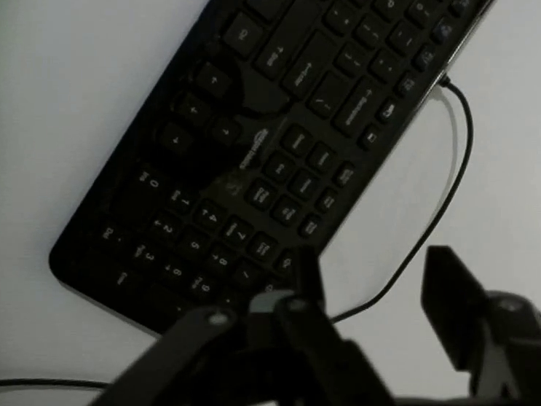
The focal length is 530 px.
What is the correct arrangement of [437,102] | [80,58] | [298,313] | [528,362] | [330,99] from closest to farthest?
[528,362] → [298,313] → [80,58] → [330,99] → [437,102]

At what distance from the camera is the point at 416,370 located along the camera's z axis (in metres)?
0.41

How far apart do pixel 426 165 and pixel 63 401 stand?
0.28 meters

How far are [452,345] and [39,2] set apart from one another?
0.833 feet

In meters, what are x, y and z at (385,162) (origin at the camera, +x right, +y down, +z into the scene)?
(0.076, -0.027, 0.355)

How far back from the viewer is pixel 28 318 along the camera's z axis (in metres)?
0.31

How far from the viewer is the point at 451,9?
319 mm

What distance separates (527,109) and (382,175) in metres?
0.12

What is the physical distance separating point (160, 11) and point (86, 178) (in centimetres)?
10.0

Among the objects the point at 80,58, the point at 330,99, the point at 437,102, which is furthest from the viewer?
the point at 437,102

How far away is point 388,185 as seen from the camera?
14.19 inches

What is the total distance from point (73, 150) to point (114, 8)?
0.258 ft

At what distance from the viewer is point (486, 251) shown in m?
0.40

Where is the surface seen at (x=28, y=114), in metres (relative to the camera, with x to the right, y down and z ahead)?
(-0.128, -0.047, 0.286)

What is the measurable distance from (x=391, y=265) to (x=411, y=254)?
0.02 m

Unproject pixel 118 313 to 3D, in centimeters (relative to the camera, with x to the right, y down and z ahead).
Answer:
(-9.1, 6.6, 31.6)

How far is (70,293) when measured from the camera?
1.033ft

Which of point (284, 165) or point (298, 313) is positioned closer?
point (298, 313)

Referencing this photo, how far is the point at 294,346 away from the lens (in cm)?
10.5

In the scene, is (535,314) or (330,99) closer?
(535,314)

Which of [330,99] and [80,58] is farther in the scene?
[330,99]

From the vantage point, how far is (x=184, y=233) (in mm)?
308

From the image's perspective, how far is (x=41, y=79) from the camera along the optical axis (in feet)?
0.93
